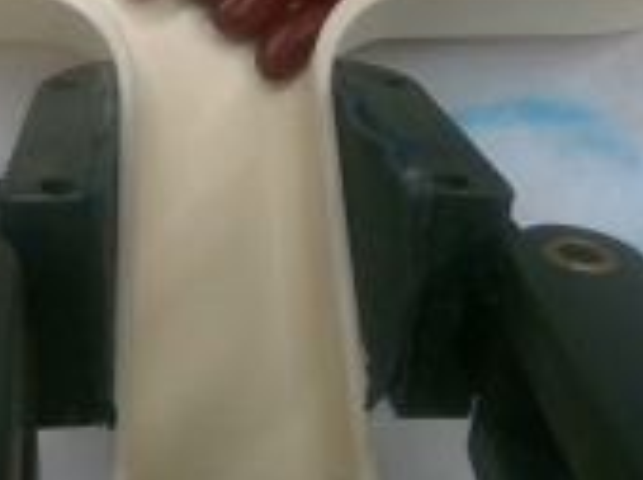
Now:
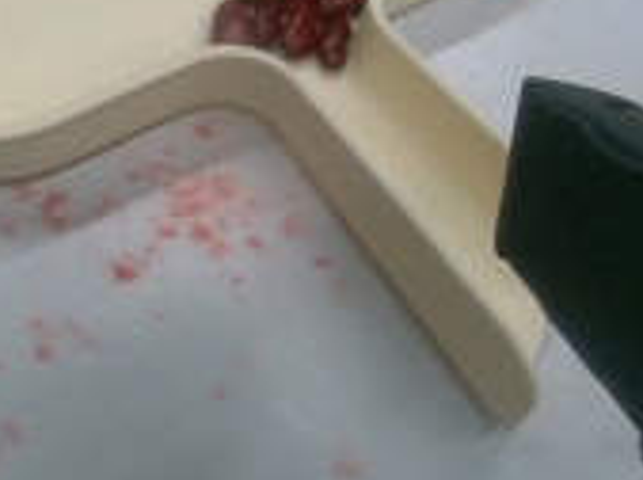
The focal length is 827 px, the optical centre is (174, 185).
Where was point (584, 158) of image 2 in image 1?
on the gripper
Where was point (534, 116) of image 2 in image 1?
on the gripper
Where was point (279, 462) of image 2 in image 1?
out of view
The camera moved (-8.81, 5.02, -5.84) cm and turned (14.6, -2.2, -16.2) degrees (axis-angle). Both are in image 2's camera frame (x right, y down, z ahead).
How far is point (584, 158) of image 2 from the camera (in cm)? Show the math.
In image 1: it moves with the camera, so can't triangulate
Estimated depth ≈ 8.9 cm
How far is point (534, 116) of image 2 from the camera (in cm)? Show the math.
In image 1: it moves with the camera, so can't triangulate
Estimated depth ≈ 9.7 cm
